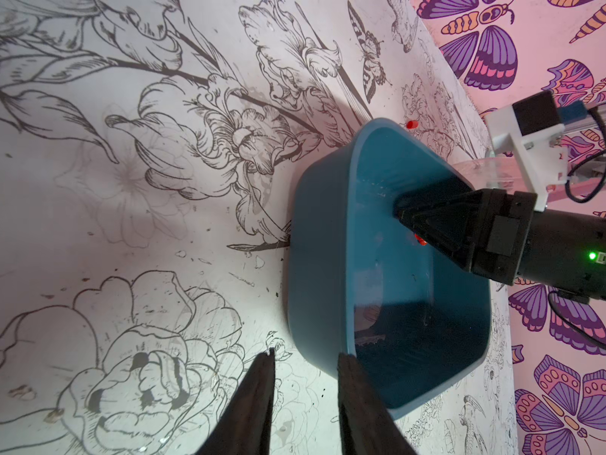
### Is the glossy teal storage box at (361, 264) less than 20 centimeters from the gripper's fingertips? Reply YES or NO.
YES.

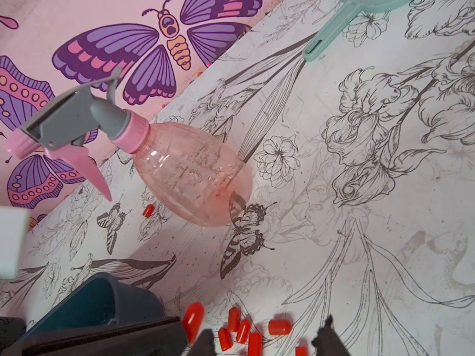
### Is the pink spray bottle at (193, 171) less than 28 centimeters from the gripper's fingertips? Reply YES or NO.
YES.

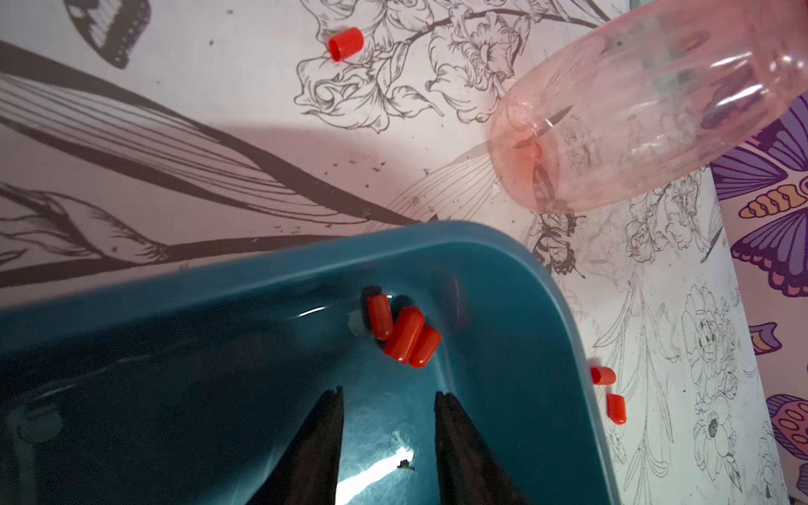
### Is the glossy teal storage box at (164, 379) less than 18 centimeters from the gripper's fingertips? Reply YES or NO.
YES.

